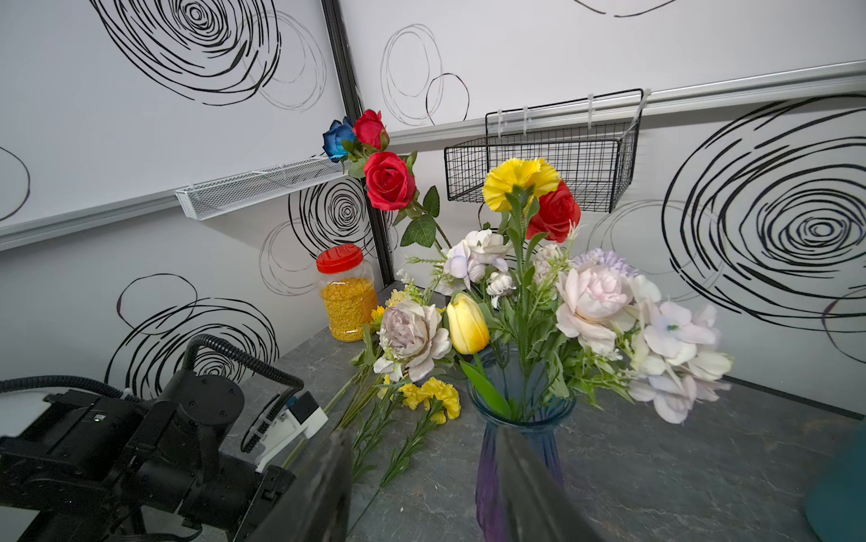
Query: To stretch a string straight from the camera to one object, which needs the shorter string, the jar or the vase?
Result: the vase
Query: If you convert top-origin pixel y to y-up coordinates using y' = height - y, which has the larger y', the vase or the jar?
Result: the jar
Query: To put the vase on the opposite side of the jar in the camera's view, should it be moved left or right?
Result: left
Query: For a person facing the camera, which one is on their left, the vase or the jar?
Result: the vase
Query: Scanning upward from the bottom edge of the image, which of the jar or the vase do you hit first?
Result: the vase
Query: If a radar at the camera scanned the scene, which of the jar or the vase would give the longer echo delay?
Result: the jar
